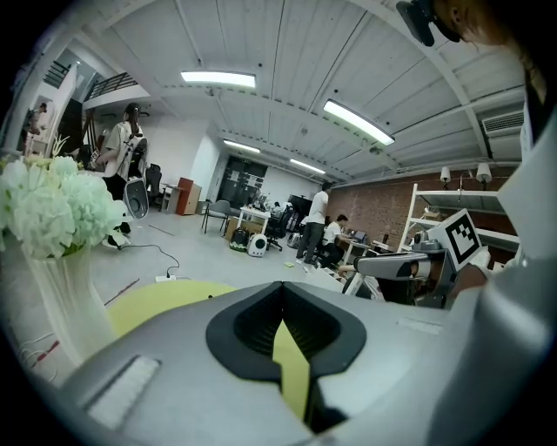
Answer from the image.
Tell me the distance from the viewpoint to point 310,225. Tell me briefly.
270 centimetres.
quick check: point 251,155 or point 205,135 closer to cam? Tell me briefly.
The nearer one is point 205,135.
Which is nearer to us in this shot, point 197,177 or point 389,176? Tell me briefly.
Point 389,176, by the look of it.
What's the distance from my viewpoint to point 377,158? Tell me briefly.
Looks like 233 centimetres.
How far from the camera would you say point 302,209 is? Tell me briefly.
Its depth is about 483 centimetres.
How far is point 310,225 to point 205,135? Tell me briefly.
Around 373 centimetres, point to point.
